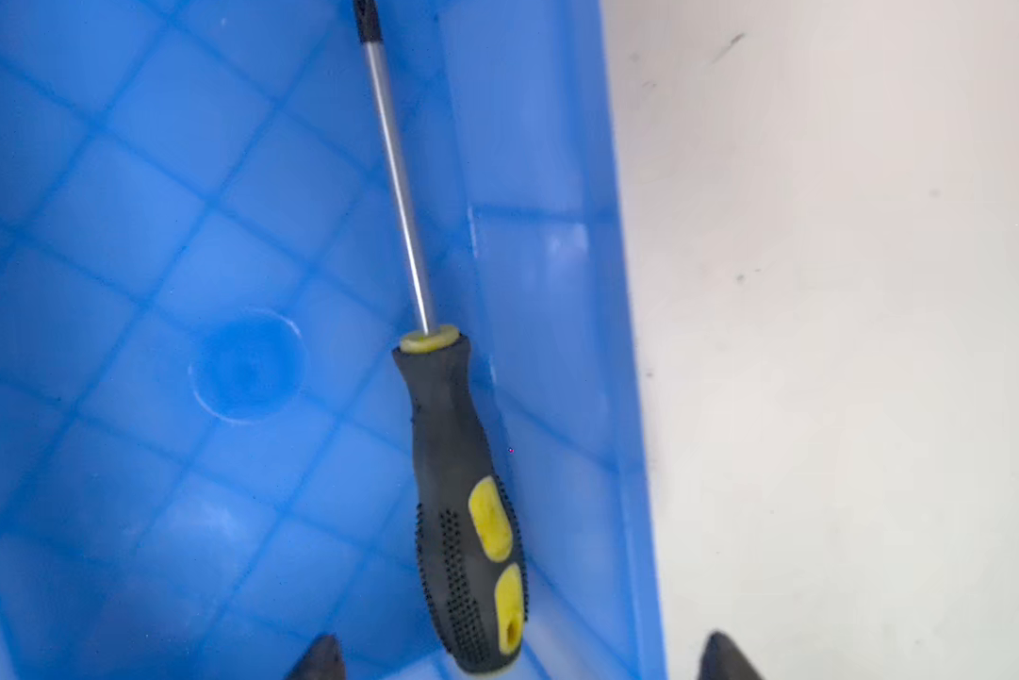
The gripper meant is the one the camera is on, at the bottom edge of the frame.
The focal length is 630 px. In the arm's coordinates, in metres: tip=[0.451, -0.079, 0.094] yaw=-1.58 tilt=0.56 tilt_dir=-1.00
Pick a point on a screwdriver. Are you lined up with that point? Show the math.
Screwdriver: at (468, 536)
Going straight down, the gripper lands at: (380, 467)
Gap right in the image ≈ 0.013 m
Gap up in the image ≈ -0.008 m
Image right, in the arm's axes = (cos(yaw), sin(yaw)) = (cos(-1.58), sin(-1.58)) = (-0.009, -1.000)
Image up, in the arm's axes = (-sin(yaw), cos(yaw)) = (1.000, -0.009)
Move = gap right * image right + gap up * image up = 0.013 * (-0.009, -1.000) + (-0.008) * (1.000, -0.009) = (-0.008, -0.013) m
Target = tip + move = (0.451, -0.079) + (-0.008, -0.013) = (0.443, -0.092) m
Distance to move = sqrt((-0.008)^2 + (-0.013)^2) = 0.015 m
Lined up (within 0.02 m)? 0.015 < 0.02, so yes
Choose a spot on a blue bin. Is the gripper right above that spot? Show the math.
Blue bin: at (15, 481)
Going straight down, the gripper lands at: (380, 467)
Gap right in the image ≈ -0.073 m
Gap up in the image ≈ 0.011 m (as if seen from straight overhead; perspective puts the point's pixel below the landing spot)
Image right, in the arm's axes = (cos(yaw), sin(yaw)) = (cos(-1.58), sin(-1.58)) = (-0.009, -1.000)
Image up, in the arm's axes = (-sin(yaw), cos(yaw)) = (1.000, -0.009)
Move = gap right * image right + gap up * image up = -0.073 * (-0.009, -1.000) + 0.011 * (1.000, -0.009) = (0.012, 0.073) m
Target = tip + move = (0.451, -0.079) + (0.012, 0.073) = (0.463, -0.006) m
Distance to move = sqrt(0.012^2 + 0.073^2) = 0.074 m
Lined up (within 0.02 m)? 0.074 >= 0.02, so no
